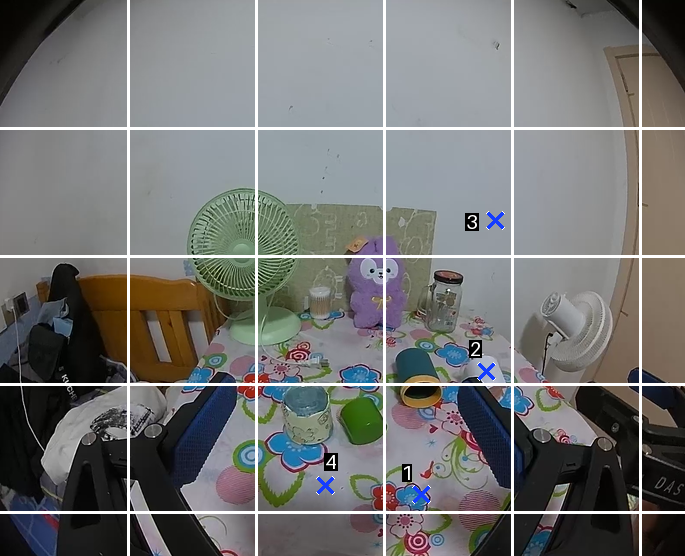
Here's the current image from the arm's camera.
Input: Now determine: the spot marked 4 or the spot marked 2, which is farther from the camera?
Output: spot marked 2
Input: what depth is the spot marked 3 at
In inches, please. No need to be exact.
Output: 27
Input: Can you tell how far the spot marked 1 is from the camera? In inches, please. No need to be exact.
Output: 9
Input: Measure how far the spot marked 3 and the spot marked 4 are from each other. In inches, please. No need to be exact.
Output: 31
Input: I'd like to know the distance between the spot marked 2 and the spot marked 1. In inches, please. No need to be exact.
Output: 9
